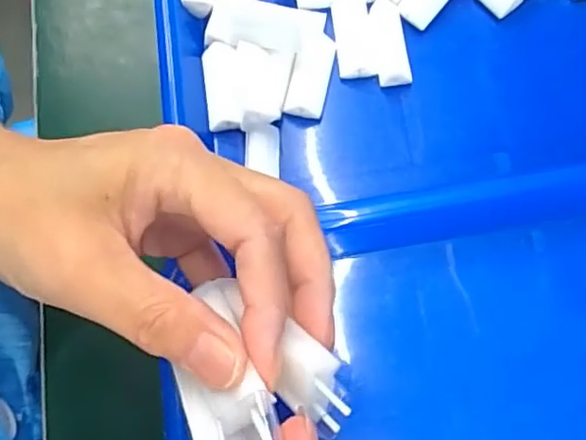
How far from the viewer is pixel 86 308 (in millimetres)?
182

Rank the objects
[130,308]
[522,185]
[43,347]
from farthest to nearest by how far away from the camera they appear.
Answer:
[43,347] > [522,185] > [130,308]

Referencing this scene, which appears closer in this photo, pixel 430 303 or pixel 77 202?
pixel 77 202

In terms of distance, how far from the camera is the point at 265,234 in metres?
0.18

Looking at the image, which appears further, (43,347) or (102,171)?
(43,347)

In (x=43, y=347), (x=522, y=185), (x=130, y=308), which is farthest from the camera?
(x=43, y=347)

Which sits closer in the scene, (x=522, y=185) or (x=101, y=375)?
(x=522, y=185)

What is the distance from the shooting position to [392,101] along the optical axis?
308 millimetres

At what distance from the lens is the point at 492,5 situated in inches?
12.29

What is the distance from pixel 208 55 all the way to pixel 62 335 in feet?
0.54

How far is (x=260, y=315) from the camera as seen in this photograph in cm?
18.2

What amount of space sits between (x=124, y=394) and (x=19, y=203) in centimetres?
16.2

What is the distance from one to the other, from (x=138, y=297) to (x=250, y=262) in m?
0.04

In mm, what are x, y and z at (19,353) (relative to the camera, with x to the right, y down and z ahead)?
(-123, 60, 274)

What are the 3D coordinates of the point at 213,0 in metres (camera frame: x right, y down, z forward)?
(-0.043, -0.119, 0.311)

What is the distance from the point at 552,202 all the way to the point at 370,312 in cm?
10.3

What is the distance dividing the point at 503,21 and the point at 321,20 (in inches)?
4.09

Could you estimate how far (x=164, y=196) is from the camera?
0.19 metres

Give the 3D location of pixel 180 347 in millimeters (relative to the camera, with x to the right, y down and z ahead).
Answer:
(-34, 39, 183)

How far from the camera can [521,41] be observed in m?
0.32

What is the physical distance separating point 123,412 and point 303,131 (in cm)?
17.5

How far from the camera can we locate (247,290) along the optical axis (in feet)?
0.60

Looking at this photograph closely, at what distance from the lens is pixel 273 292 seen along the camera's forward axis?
183 millimetres
